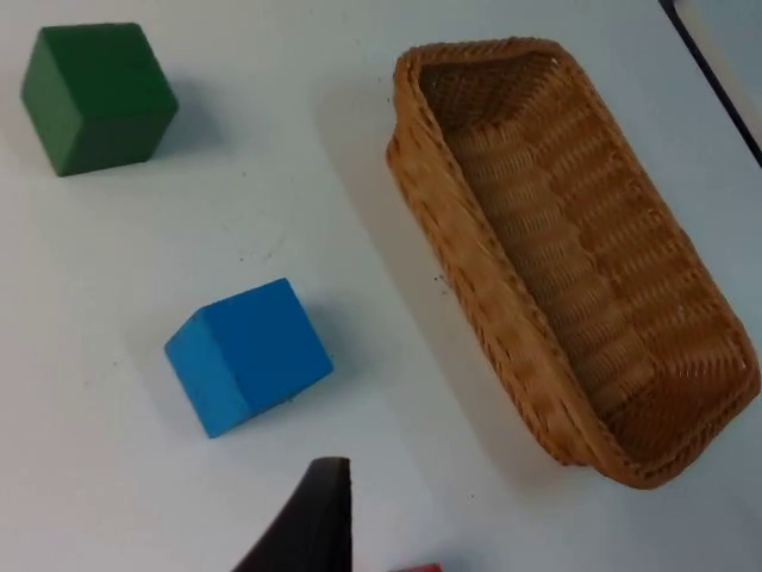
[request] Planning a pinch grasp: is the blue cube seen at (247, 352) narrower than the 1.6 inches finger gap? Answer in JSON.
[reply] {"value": false}
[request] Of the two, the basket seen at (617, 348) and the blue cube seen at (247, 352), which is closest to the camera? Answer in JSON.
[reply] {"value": "blue cube"}
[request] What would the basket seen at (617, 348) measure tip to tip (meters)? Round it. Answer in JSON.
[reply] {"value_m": 0.31}
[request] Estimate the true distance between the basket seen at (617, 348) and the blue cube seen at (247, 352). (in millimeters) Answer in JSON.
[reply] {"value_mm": 314}
